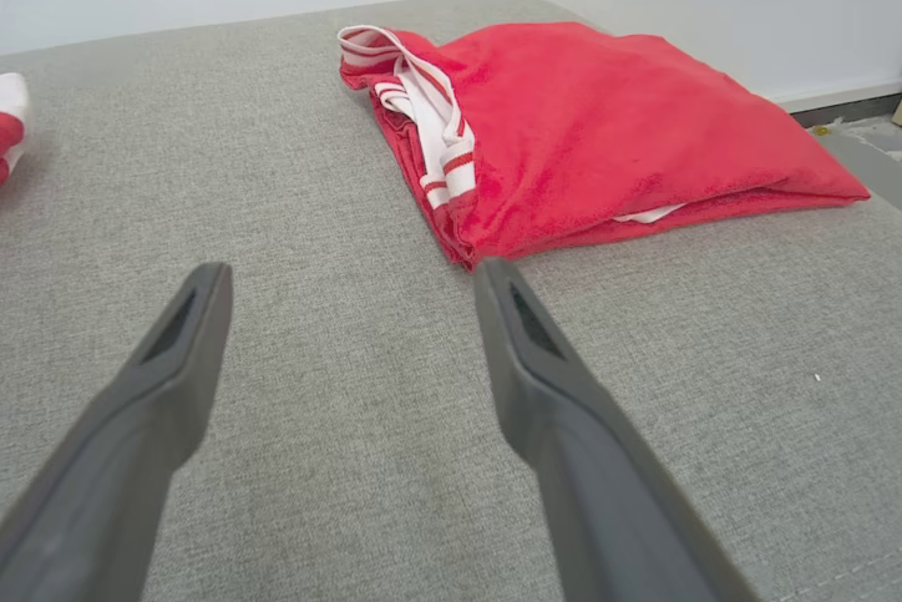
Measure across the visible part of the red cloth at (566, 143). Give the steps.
True span ≈ 19.8 cm
Edges: (391, 147), (813, 139)
Span in the image = √((813 − 391)² + (147 − 139)²) = 422 px
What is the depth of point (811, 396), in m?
0.203
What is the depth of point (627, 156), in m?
0.245
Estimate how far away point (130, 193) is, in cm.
26.9
